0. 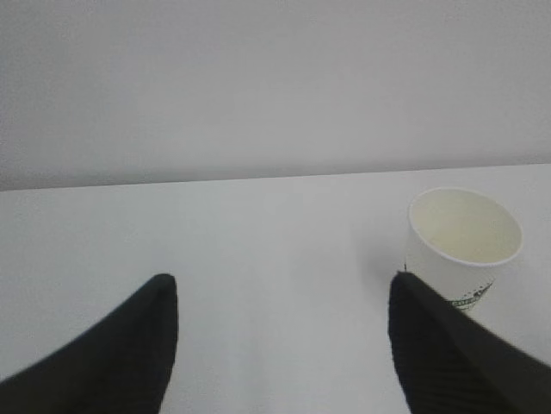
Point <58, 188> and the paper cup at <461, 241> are 48.5 cm apart.
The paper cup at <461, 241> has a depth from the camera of 39.2 cm.
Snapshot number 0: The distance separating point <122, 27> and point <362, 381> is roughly 41.3 cm.
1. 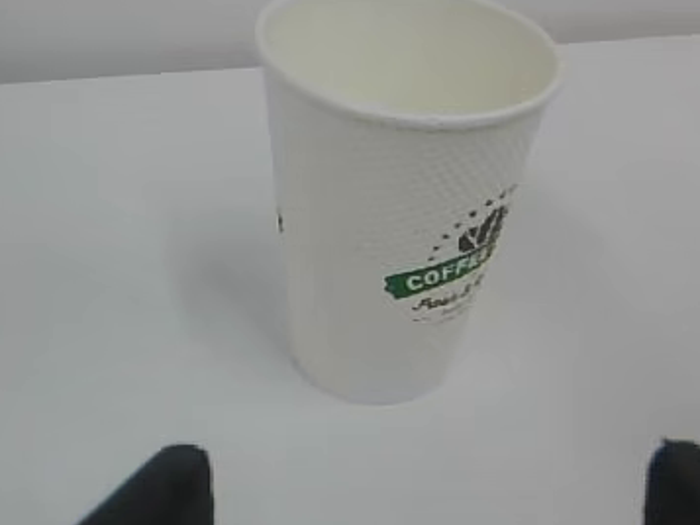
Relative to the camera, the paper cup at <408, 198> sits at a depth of 25.5 cm.
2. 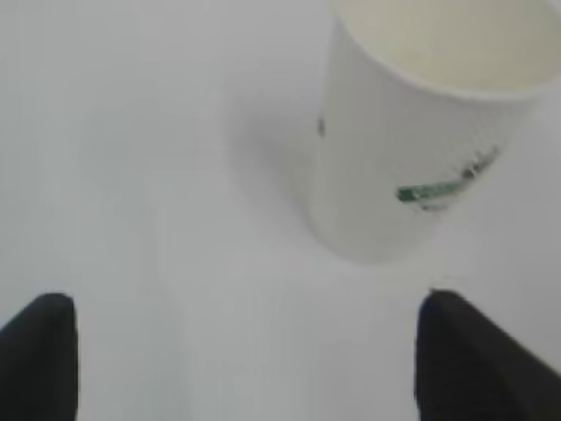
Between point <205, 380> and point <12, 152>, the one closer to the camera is point <205, 380>.
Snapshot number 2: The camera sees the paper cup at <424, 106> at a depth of 23.3 cm.
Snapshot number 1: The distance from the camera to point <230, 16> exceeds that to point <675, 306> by 13.7 cm.
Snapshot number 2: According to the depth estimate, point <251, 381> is 27.7 cm from the camera.
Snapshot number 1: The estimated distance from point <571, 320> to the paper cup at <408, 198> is 12.9 cm.
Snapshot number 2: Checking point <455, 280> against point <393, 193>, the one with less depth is point <393, 193>.
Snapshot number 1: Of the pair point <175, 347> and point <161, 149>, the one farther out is point <161, 149>.
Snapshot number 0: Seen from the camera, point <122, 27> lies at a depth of 44.5 cm.
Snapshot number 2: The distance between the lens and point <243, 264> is 31.1 cm.
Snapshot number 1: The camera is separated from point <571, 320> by 35.8 cm.
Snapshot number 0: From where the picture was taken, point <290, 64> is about 48.4 cm away.
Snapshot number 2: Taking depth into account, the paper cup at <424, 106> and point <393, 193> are 5.1 cm apart.
